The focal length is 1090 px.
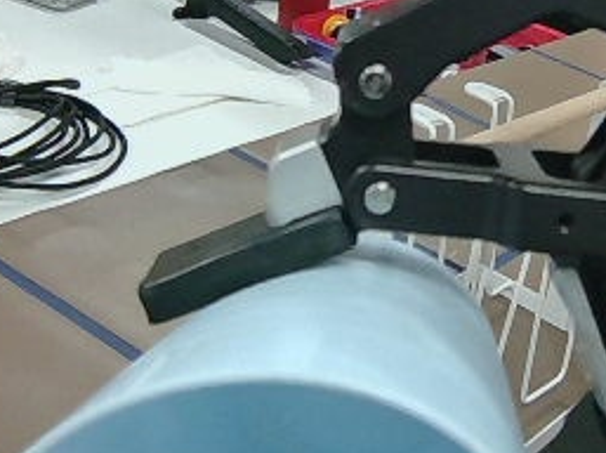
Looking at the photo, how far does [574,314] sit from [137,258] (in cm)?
56.8

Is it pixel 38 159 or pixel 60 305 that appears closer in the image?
pixel 60 305

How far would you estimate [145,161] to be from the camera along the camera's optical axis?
3.332 feet

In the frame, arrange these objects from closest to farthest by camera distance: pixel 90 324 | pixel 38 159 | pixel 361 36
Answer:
pixel 361 36, pixel 90 324, pixel 38 159

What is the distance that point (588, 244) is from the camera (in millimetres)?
172

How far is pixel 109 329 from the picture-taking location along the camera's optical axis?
66.3 centimetres

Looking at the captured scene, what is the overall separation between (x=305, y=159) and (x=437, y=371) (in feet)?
0.156

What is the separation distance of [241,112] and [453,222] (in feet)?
3.188

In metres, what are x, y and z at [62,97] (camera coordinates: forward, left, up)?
(1.069, 0.224, 0.122)

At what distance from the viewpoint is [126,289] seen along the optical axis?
0.701 meters

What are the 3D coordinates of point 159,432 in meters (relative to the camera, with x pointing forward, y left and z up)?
(0.186, 0.023, -0.033)

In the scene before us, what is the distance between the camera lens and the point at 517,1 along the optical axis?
0.168 m

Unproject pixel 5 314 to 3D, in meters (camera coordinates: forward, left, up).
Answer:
(0.662, 0.167, -0.049)

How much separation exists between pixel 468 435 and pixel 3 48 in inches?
43.88

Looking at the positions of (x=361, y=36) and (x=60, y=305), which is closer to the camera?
(x=361, y=36)

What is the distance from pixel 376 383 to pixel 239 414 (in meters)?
0.063

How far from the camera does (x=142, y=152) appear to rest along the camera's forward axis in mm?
1028

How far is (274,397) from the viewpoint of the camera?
0.194m

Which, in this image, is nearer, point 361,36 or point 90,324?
point 361,36

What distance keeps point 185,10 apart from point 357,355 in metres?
1.251

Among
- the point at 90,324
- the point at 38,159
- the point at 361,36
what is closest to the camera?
the point at 361,36

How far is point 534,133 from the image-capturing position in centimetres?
56.5

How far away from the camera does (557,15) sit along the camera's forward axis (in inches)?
6.72
